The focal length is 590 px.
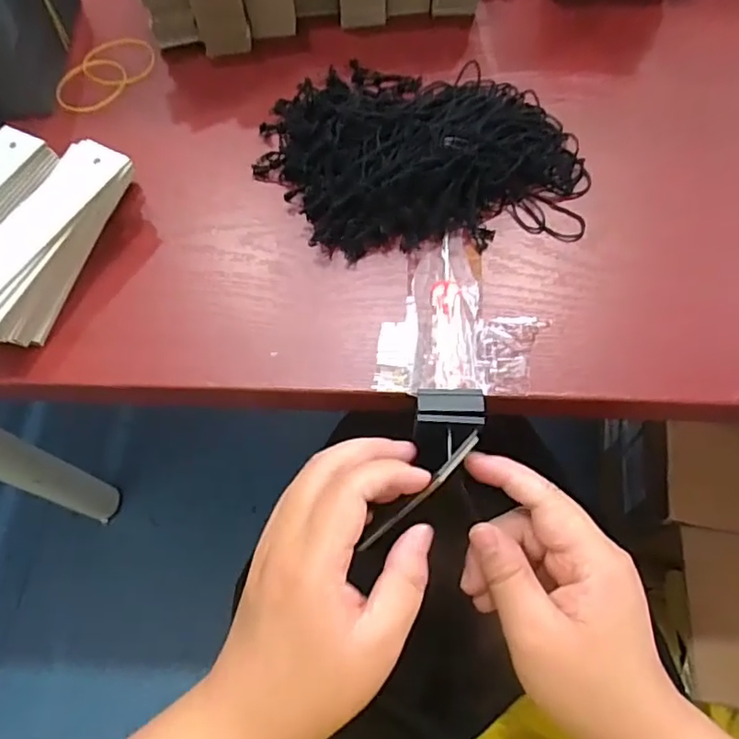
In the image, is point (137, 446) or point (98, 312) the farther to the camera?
point (137, 446)

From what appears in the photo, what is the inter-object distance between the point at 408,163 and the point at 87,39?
30.1 cm

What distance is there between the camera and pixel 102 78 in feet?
1.380

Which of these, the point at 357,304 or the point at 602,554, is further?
the point at 357,304

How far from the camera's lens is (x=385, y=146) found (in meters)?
0.333

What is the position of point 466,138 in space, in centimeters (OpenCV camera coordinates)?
(5.4, -13.0, 33.1)

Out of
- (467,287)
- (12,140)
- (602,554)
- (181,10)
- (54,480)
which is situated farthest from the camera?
(54,480)

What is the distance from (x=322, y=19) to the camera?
1.444 ft

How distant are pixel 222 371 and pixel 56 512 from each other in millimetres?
921

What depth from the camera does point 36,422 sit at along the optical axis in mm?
1104

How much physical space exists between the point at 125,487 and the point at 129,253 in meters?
0.851

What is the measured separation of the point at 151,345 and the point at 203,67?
23.3 centimetres

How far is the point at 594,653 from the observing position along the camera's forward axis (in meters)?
0.241

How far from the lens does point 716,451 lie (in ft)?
2.808

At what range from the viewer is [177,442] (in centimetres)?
108.7

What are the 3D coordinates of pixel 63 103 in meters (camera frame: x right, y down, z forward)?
(-0.213, -0.185, 0.410)

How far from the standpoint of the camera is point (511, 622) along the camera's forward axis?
25.8 centimetres

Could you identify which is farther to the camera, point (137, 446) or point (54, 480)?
point (137, 446)

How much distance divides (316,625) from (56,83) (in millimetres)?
406

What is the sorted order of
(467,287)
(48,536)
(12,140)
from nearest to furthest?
(467,287) < (12,140) < (48,536)

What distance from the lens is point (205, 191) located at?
1.206ft

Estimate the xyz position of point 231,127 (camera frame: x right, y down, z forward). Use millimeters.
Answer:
(-92, -162, 393)

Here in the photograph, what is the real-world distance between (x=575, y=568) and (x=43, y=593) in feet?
3.454
